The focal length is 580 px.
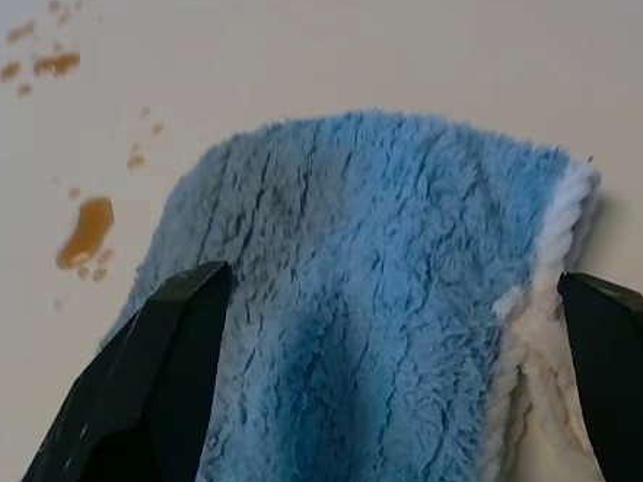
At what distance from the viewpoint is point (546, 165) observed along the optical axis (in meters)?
0.149

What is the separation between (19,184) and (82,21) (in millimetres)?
115

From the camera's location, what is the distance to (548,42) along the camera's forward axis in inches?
7.43

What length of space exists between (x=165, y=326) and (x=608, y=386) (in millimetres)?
76

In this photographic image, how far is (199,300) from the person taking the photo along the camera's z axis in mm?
104

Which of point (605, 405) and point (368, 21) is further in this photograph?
point (368, 21)

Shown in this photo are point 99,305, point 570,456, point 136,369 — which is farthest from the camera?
point 99,305

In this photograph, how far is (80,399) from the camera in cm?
7.9

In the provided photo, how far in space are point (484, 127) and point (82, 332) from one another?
0.146 metres

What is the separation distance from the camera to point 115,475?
2.97 inches

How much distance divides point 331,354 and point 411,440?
1.20 inches

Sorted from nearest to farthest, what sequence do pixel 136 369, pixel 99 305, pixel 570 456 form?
pixel 136 369 → pixel 570 456 → pixel 99 305

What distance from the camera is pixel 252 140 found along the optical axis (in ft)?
0.602

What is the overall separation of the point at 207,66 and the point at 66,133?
0.071 m

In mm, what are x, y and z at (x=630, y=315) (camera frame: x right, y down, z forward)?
(52, 13, 94)

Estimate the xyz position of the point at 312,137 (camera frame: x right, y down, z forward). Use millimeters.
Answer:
(-2, -32, 178)

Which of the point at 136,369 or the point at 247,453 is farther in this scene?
the point at 247,453

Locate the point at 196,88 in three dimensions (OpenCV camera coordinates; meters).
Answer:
(-0.052, -0.064, 0.244)

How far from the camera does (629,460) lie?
0.088 m

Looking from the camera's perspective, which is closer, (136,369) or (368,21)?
(136,369)

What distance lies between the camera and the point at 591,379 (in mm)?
104

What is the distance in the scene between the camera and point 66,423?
7.5 cm

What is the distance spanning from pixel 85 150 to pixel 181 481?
192mm
